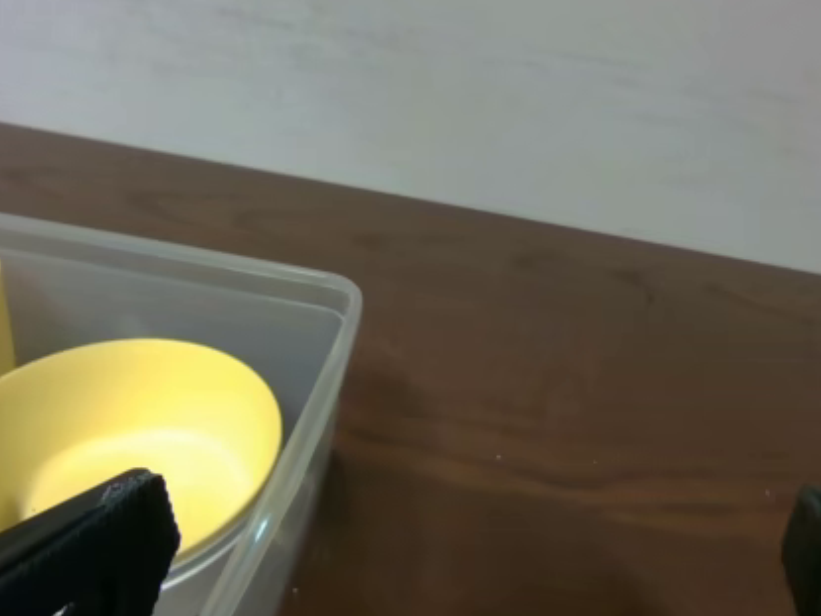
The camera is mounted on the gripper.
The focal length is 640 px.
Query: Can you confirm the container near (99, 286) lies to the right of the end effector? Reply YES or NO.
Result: NO
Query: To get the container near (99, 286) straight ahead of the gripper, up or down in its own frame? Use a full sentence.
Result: In the tool frame, the vertical direction toward the container near (99, 286) is down.
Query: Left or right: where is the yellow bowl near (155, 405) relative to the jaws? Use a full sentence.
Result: Relative to my fingers, the yellow bowl near (155, 405) is on my left.
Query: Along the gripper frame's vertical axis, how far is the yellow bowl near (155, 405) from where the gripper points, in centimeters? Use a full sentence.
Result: For the arm to point straight at the yellow bowl near (155, 405), its up/down shift in the end effector's frame is 9 centimeters down.
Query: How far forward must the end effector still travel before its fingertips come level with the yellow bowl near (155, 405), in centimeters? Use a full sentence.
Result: The axial distance from the jaws to the yellow bowl near (155, 405) is 16 centimeters.
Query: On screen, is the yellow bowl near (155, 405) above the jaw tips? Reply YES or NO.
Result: YES.
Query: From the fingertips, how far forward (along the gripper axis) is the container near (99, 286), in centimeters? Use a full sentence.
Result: Projected onto the approach axis, the distance from the fingertips to the container near (99, 286) comes to 19 centimeters.
